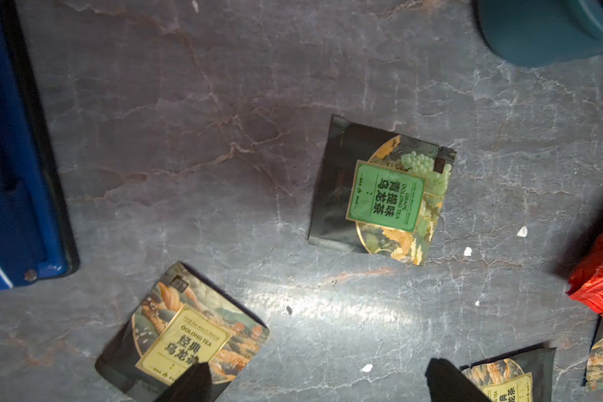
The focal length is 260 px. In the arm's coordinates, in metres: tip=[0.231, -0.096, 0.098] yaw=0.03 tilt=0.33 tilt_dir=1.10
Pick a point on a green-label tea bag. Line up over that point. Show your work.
Green-label tea bag: at (382, 191)
Going straight down, the gripper lands at: (300, 279)
Error right in the image ≈ 0.056 m
Error up in the image ≈ 0.057 m
Image right, in the arm's axes = (cos(yaw), sin(yaw)) = (cos(0.03), sin(0.03)) = (1.000, 0.030)
Image up, in the arm's axes = (-sin(yaw), cos(yaw)) = (-0.030, 1.000)
Move = error right × image right + error up × image up = 0.056 × (1.000, 0.030) + 0.057 × (-0.030, 1.000) = (0.054, 0.059) m
Goal = tip + move = (0.231, -0.096) + (0.054, 0.059) = (0.285, -0.037) m
Length of the move = √(0.054² + 0.059²) = 0.080 m
Lined up before moving (within 0.02 m)? 0.080 ≥ 0.02, so no
